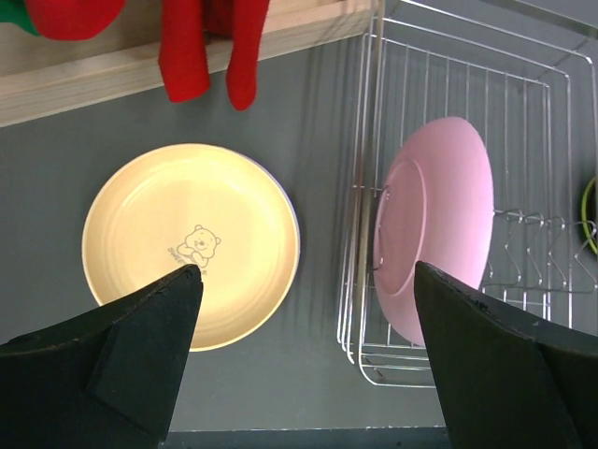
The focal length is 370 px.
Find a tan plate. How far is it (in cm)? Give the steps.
Pixel: (190, 203)
Endpoints: (98, 193), (288, 288)
Apparent size = √((288 - 98)² + (288 - 193)²) = 212 px
Actual size ≈ 19.9 cm
Depth = focal length × actual size / apparent size = 370 × 19.9 / 212 = 34.7 cm
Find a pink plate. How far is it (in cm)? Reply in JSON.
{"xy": [434, 215], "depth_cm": 25.8}
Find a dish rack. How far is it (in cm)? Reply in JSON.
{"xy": [434, 63], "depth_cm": 49.1}
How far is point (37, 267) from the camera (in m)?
0.345
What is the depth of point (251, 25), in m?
0.234
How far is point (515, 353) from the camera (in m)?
0.075
